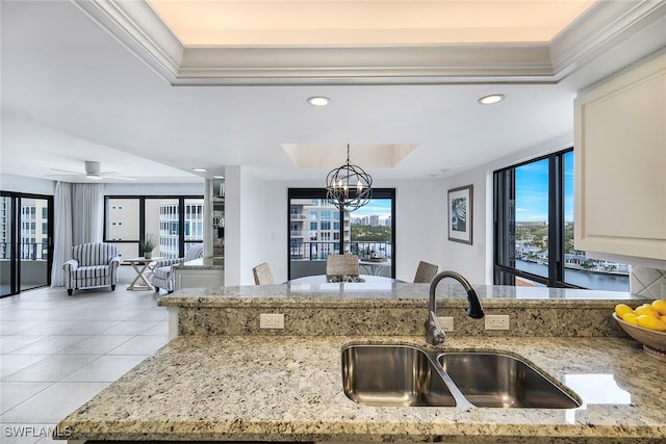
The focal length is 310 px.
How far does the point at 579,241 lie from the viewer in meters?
1.65

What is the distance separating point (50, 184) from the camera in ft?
21.4

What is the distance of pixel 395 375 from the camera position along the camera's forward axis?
4.33ft

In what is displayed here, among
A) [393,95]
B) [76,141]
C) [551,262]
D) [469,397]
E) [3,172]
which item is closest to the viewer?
[469,397]

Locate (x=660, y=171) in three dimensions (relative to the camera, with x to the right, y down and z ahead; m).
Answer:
(1.30, -0.20, 1.23)

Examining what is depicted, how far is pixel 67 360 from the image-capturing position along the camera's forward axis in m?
3.15

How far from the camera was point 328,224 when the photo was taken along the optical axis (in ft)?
19.7

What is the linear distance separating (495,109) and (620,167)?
783 millimetres

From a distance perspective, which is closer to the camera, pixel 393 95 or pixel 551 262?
pixel 393 95

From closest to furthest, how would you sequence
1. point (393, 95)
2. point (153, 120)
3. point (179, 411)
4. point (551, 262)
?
point (179, 411), point (393, 95), point (153, 120), point (551, 262)

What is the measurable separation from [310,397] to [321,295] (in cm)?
59

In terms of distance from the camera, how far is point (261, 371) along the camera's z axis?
1.09 meters

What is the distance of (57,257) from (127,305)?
2832 mm

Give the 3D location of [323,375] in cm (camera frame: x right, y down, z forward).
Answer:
(-3, 53, 106)

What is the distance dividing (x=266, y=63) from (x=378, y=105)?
0.71 m

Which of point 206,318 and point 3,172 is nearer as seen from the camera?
point 206,318

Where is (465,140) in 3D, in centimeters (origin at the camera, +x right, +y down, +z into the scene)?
(118, -72, 277)

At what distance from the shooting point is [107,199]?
23.5ft

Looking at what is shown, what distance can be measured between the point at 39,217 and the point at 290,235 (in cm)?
538

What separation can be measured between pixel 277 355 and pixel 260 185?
4.44 meters

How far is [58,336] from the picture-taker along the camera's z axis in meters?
3.80

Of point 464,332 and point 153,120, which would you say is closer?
point 464,332

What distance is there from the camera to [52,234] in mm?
6609
